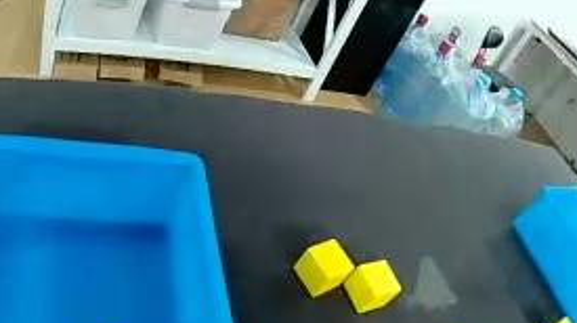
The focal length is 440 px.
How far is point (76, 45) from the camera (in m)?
1.346
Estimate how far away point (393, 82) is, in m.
1.970
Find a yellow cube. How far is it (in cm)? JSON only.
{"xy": [322, 267], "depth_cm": 33.3}
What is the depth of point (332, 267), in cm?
33.5
